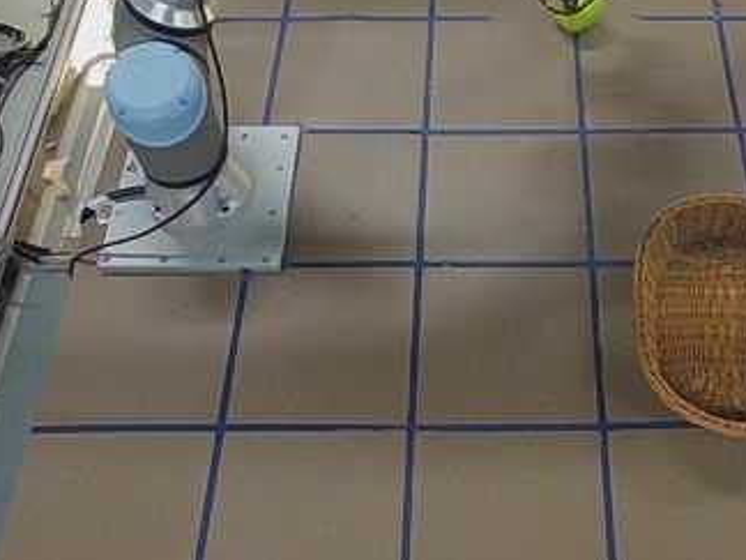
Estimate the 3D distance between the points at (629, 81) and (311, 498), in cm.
80.0
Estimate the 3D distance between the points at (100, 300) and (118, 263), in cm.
5.9
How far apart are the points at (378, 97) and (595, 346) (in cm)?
54.3
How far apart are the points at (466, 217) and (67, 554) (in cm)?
65.6
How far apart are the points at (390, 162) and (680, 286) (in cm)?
46.6
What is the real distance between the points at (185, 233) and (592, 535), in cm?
69.0
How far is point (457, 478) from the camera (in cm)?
103.0
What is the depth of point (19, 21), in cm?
232.7
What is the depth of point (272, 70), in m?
1.36
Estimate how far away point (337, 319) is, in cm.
114.3
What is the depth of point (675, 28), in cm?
140.5
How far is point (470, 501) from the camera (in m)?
1.02
